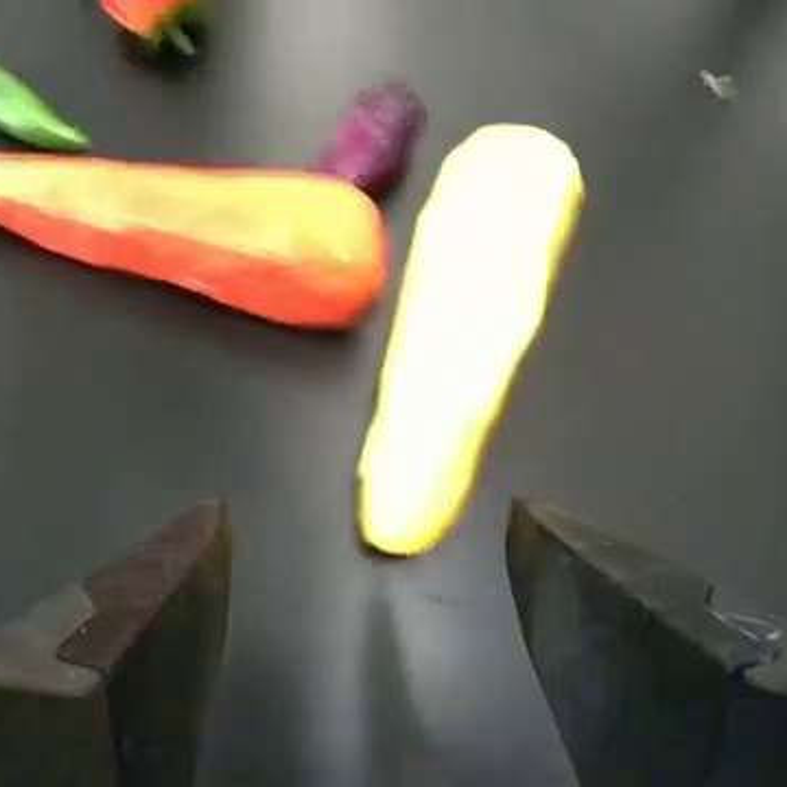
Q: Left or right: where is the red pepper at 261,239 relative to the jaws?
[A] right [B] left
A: [B]
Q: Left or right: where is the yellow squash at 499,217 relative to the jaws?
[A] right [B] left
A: [A]
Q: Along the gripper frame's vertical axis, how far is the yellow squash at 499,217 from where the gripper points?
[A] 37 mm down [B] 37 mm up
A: [B]
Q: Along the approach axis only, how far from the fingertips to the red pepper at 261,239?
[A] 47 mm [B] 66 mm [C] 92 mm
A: [C]
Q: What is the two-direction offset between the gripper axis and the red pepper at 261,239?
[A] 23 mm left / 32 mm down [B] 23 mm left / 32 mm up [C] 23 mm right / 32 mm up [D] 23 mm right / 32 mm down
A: [B]
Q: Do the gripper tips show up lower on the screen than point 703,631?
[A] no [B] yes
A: [A]
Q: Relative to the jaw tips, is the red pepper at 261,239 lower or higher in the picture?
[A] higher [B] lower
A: [A]
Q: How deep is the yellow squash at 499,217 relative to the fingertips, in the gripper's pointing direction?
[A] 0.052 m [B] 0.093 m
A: [B]
